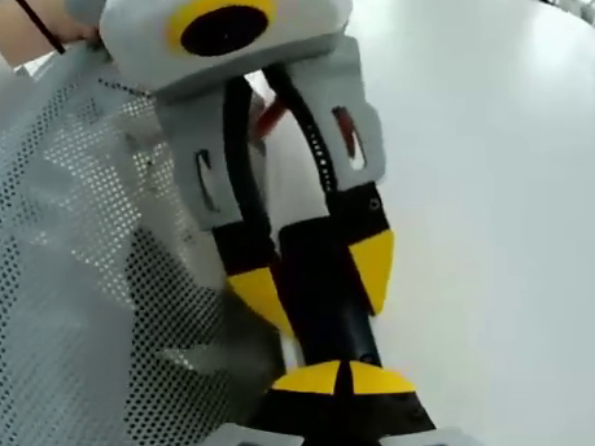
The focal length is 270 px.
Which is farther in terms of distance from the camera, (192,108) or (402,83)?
(402,83)

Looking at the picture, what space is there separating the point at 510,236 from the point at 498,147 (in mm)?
79

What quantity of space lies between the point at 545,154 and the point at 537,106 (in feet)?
0.241

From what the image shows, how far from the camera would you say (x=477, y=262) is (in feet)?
0.445

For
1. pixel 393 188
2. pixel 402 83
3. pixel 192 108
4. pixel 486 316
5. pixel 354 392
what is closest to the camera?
pixel 354 392

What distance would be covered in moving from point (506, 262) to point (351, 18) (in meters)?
0.355

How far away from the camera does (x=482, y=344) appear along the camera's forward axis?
11.5cm

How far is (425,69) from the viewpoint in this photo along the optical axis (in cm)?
22.1

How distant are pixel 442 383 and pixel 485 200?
120mm

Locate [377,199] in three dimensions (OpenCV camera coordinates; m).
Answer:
(0.033, -0.010, 0.110)

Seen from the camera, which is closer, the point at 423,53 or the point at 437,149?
the point at 437,149

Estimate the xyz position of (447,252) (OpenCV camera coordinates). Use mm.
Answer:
(88, 17, 143)

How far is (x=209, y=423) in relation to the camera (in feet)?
0.421

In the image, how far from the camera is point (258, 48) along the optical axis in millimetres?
74

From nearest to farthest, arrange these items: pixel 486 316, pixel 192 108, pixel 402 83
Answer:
pixel 192 108
pixel 486 316
pixel 402 83

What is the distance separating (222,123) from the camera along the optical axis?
0.102 metres

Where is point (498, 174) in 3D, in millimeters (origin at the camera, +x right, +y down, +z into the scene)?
(143, -37, 157)

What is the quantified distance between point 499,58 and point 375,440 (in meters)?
0.380

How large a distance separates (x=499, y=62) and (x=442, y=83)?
116 millimetres

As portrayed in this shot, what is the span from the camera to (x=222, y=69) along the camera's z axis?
83 millimetres

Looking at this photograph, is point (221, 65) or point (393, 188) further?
point (393, 188)

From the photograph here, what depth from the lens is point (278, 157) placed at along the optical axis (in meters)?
0.193

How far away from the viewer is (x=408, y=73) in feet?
0.721
